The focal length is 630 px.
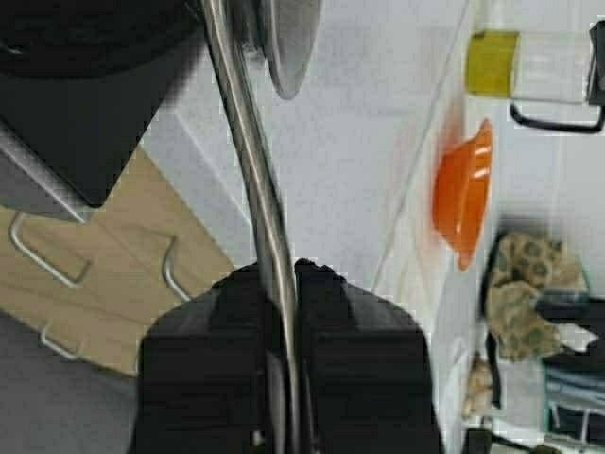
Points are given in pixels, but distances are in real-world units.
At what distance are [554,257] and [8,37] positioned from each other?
137.1 cm

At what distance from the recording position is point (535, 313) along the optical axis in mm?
1411

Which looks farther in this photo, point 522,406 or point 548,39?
point 522,406

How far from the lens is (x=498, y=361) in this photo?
142.7 centimetres

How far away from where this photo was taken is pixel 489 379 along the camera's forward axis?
1429mm

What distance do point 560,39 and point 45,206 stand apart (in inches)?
28.85

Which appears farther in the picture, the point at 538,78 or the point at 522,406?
the point at 522,406

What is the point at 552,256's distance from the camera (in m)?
1.404

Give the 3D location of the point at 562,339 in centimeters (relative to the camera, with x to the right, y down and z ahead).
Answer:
(57.8, 20.7, 141.1)

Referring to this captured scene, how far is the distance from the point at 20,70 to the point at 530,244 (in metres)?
1.350

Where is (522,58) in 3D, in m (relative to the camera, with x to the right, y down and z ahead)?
(0.275, -0.240, 0.797)

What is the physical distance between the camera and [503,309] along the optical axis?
1.403 metres

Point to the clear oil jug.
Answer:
(529, 65)

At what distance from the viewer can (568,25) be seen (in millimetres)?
997

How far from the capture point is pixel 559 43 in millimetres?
788

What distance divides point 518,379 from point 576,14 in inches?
31.33

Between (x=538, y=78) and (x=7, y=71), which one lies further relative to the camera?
(x=538, y=78)

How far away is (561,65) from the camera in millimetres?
788
